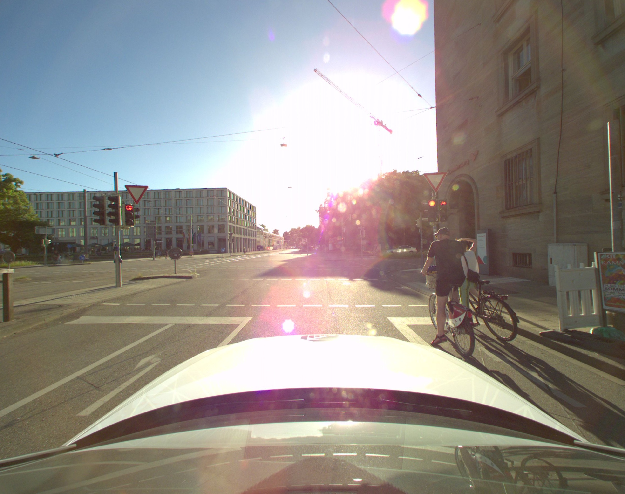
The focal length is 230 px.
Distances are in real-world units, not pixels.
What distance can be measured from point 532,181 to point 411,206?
1421 inches

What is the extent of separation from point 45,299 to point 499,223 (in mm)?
16146

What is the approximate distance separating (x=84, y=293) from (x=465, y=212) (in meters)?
17.8

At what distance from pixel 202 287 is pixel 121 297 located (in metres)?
2.45

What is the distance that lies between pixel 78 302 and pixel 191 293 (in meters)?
2.82

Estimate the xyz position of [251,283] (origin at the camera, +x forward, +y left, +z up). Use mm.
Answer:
(10215, 2877, -1618)

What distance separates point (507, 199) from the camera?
363 inches

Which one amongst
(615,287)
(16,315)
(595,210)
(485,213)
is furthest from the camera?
(485,213)

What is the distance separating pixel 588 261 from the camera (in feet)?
12.1

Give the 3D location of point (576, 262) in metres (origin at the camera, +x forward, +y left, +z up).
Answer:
(3.71, -4.11, -0.26)

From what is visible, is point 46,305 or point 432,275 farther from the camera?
point 46,305

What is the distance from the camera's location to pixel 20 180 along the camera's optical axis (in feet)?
139

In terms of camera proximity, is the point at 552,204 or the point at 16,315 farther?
the point at 552,204

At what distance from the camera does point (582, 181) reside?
659 cm

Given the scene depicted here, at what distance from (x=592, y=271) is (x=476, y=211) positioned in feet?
27.1

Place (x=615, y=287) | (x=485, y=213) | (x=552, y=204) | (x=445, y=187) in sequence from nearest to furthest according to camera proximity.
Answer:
(x=615, y=287)
(x=552, y=204)
(x=485, y=213)
(x=445, y=187)

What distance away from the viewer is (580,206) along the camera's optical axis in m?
6.64

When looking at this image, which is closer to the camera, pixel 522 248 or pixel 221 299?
pixel 221 299

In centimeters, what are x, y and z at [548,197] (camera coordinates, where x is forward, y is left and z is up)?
(755, -749, 152)

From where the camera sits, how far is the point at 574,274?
12.1 feet

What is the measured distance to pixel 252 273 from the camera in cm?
1407

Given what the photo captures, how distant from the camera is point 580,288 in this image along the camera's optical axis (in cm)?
370

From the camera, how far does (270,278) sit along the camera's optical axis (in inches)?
454
